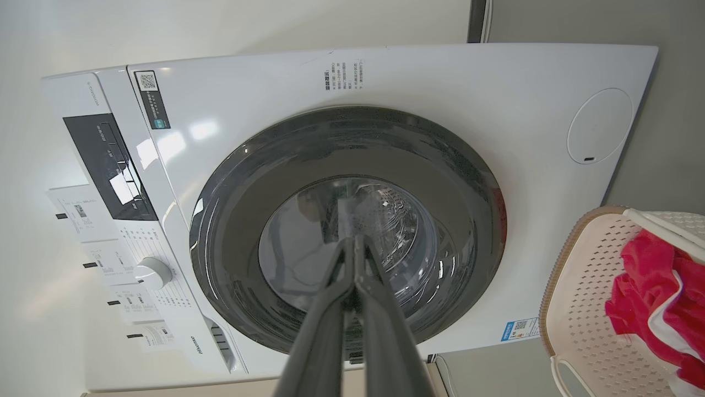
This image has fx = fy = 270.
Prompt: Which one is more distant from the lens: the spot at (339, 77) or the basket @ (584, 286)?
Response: the basket @ (584, 286)

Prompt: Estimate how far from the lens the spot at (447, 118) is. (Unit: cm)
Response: 39.4 cm

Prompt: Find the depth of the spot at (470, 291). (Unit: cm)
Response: 48.0 cm

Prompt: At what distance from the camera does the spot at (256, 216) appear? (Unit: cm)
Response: 39.7 cm

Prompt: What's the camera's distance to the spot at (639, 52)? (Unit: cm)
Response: 37.9 cm

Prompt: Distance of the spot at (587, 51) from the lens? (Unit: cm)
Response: 37.1 cm

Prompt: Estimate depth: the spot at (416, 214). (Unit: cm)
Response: 46.5 cm

